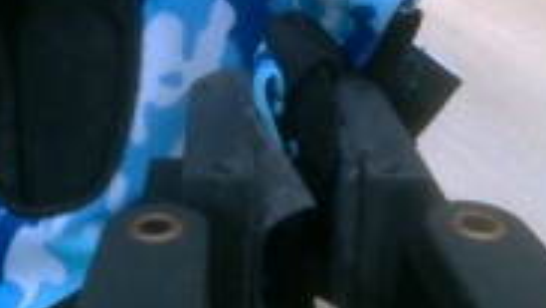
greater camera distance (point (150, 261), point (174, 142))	Point (174, 142).
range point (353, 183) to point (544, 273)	0.8 in.
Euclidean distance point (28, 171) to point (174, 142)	1.0 in.
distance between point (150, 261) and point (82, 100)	1.8 in.
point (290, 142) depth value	3.7 in.
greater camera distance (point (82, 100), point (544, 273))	Point (82, 100).
